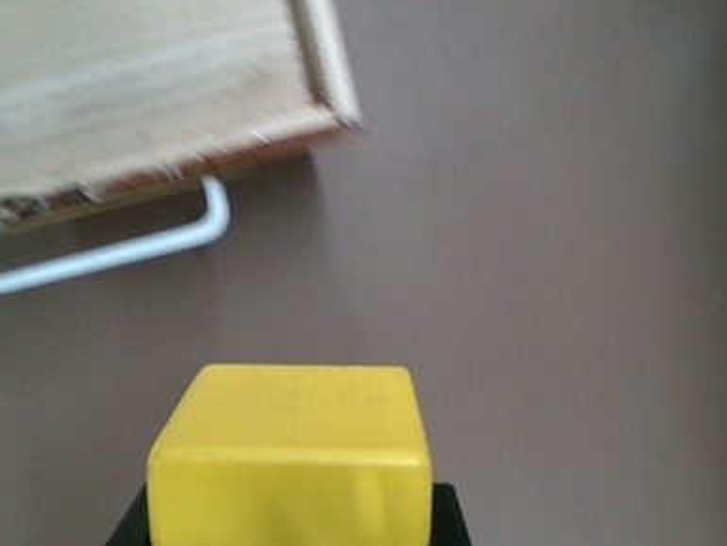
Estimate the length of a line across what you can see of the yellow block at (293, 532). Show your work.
True size ≈ 4.9 cm
Endpoints: (152, 530), (430, 535)
Apparent size = sqrt((430 - 152)^2 + (535 - 530)^2) = 278 px
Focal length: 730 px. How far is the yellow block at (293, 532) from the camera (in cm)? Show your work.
Distance from the camera = focal length * true size / apparent size = 730 * 4.9 / 278 = 12.9 cm
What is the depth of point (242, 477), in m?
0.12
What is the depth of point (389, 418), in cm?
14.1
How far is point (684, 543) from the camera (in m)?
0.57
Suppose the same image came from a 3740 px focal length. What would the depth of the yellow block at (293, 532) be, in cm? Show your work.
Distance from the camera = focal length * true size / apparent size = 3740 * 4.9 / 278 = 65.9 cm
